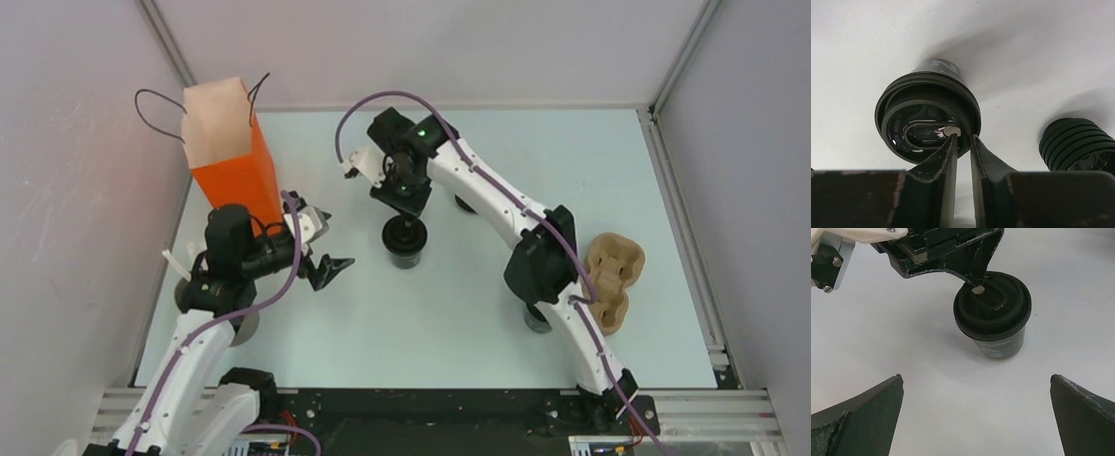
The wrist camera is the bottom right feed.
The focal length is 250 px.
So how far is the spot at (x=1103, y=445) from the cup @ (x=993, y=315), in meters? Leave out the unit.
0.198

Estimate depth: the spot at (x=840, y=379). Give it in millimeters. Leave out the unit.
426

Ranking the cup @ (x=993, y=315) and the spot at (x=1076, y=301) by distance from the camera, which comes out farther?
spot at (x=1076, y=301)

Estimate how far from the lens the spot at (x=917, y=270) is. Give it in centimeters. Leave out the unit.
19.7

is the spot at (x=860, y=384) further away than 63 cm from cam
no

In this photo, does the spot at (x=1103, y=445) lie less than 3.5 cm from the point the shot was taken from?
no

